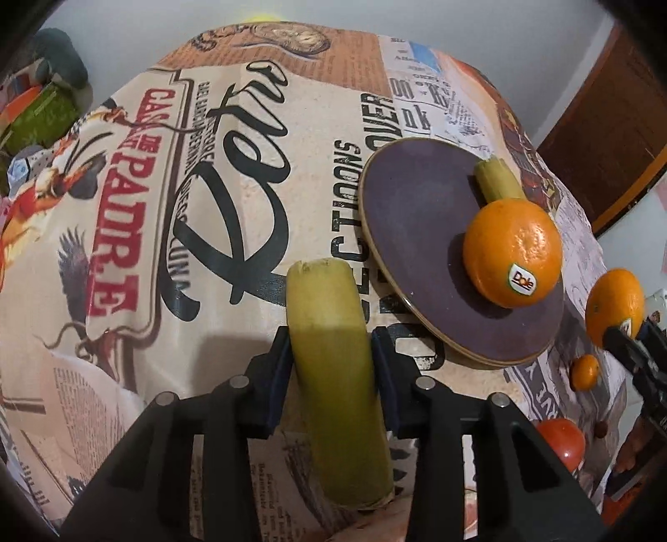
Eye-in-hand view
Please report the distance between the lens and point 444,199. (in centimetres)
~18.2 cm
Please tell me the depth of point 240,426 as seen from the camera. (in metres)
~0.061 m
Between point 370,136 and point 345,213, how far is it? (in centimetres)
~10.6 cm
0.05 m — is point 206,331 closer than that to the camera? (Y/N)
N
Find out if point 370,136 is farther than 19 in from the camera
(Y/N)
N
